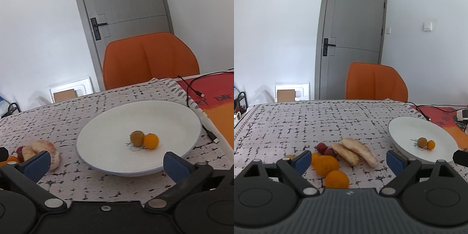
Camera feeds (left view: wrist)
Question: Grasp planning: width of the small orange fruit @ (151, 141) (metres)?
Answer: 0.025 m

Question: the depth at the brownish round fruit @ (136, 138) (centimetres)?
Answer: 28.3 cm

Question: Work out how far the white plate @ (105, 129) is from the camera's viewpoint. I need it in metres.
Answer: 0.342 m

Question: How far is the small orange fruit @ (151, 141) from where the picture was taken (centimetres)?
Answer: 26.6 cm

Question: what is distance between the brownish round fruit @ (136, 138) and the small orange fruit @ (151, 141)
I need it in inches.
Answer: 1.1 in

